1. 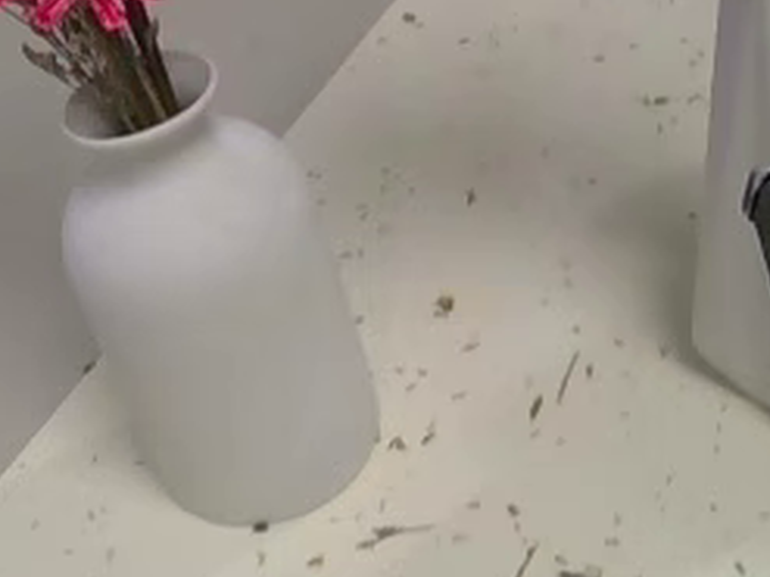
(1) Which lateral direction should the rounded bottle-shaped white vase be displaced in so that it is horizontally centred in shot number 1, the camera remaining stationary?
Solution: right
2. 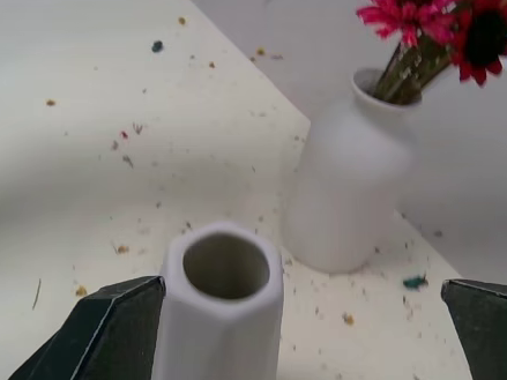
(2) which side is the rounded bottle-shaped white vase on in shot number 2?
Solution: right
